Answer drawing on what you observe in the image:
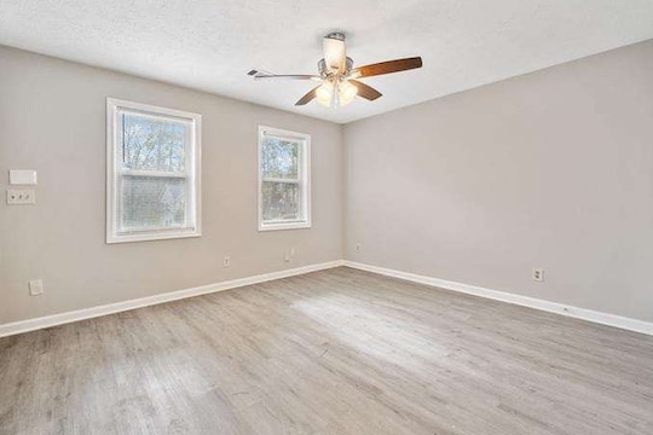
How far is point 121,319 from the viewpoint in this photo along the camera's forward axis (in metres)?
2.89

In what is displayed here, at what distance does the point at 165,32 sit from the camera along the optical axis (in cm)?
237

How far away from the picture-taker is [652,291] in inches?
110

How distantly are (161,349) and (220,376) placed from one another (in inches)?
27.3

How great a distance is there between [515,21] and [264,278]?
3910 millimetres

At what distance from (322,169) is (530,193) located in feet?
9.73

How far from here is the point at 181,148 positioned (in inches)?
142

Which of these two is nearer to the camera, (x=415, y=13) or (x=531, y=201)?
(x=415, y=13)

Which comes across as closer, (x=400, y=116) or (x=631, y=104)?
(x=631, y=104)

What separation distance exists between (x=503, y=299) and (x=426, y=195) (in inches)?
62.4

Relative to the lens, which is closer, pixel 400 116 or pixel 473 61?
pixel 473 61

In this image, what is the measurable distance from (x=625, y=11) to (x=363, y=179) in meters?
3.35

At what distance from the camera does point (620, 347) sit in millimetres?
2535

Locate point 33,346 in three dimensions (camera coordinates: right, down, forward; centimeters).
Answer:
(-238, 104, 230)

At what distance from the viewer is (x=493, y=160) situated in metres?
3.68

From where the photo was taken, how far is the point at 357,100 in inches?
162

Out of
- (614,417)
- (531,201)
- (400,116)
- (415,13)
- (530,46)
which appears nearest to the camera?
(614,417)

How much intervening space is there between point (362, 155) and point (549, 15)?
121 inches

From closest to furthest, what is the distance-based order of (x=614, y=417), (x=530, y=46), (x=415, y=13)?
(x=614, y=417) < (x=415, y=13) < (x=530, y=46)

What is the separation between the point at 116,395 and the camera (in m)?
1.75

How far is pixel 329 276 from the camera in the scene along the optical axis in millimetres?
4738

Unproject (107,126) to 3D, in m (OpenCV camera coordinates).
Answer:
(-2.30, -0.95, 2.99)

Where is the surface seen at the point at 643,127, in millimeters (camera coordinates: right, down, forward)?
(2738, -783, 2796)
